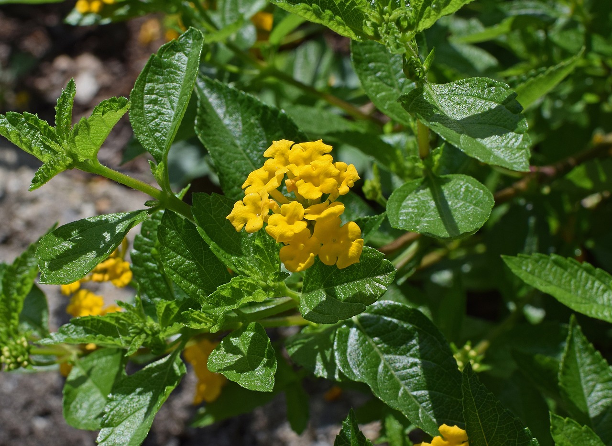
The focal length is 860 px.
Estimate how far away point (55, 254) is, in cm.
25.4
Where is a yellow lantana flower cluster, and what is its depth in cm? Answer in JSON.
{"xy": [307, 207], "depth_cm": 25.3}
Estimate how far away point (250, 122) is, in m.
0.288
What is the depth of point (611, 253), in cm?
37.4
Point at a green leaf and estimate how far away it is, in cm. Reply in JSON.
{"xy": [165, 92], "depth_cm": 27.0}
